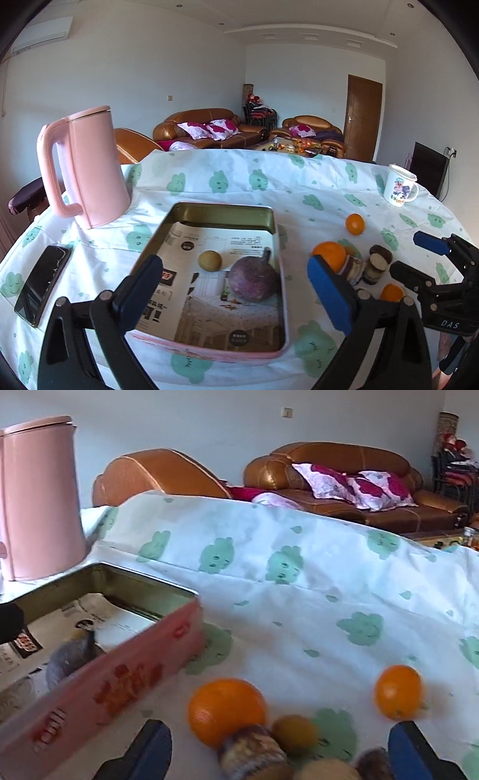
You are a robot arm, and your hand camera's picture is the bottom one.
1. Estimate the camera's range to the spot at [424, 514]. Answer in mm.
2772 millimetres
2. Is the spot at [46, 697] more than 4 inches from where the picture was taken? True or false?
True
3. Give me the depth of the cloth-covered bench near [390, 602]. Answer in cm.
37.4 centimetres
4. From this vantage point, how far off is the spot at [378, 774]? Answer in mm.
148 millimetres
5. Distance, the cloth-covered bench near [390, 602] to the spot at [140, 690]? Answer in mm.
281 millimetres
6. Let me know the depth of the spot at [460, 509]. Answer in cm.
302.4 centimetres
